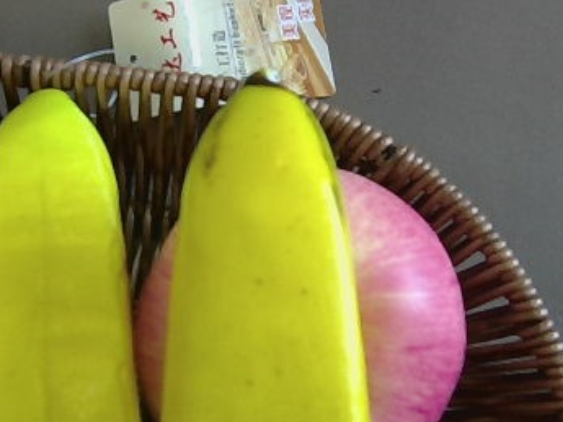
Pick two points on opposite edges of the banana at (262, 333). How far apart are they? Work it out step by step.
Physical span ≈ 3.5 cm
Edge pixels: (168, 333), (358, 333)
Apparent span = 358 − 168 = 190 px
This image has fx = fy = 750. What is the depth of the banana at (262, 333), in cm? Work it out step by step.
Depth = focal length × physical span ÷ apparent span = 750 × 3.5 ÷ 190 = 13.8 cm
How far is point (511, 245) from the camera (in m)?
0.252
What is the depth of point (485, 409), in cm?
21.9
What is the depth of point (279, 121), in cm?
14.5
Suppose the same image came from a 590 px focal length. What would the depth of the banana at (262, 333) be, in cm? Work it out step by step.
Depth = focal length × physical span ÷ apparent span = 590 × 3.5 ÷ 190 = 10.9 cm
